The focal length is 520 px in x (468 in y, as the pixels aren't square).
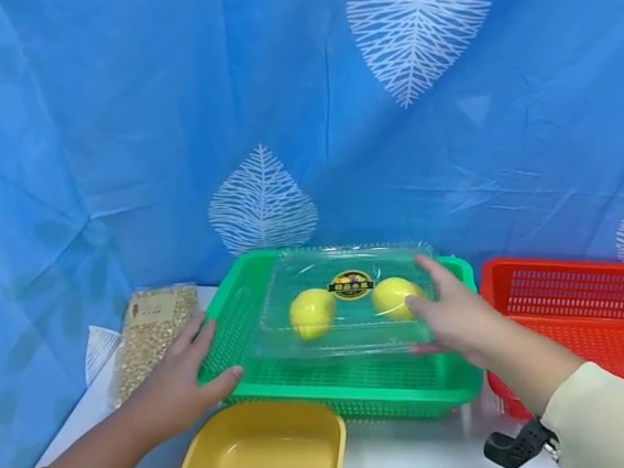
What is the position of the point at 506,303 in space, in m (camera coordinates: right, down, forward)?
(0.301, 0.122, 0.770)

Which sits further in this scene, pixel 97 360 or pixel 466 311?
pixel 97 360

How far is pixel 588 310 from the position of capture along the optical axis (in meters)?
0.754

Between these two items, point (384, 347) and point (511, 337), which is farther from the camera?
point (384, 347)

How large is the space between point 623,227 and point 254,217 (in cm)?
55.5

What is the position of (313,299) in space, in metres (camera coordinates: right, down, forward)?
(0.003, 0.089, 0.648)

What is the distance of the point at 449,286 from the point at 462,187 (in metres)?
0.235

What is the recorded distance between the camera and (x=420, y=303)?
547mm

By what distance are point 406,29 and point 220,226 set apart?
424 mm

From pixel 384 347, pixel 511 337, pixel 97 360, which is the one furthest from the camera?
pixel 97 360

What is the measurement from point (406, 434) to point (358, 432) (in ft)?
0.195

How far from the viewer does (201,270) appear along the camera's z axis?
868mm

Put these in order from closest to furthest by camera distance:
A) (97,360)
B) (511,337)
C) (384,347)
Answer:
(511,337) < (384,347) < (97,360)

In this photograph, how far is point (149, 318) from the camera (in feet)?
2.575

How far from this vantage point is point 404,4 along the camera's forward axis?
0.563 metres

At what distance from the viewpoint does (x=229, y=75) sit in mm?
654

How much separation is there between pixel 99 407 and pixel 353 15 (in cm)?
62.1

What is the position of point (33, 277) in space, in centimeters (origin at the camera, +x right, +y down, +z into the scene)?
(-29.9, 5.2, 64.2)

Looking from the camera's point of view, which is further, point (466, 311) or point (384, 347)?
point (384, 347)

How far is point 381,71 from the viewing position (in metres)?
0.608

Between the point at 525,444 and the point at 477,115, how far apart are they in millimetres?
448

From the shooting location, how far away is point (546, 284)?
0.732 meters

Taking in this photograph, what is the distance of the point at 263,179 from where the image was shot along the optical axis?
0.762 m
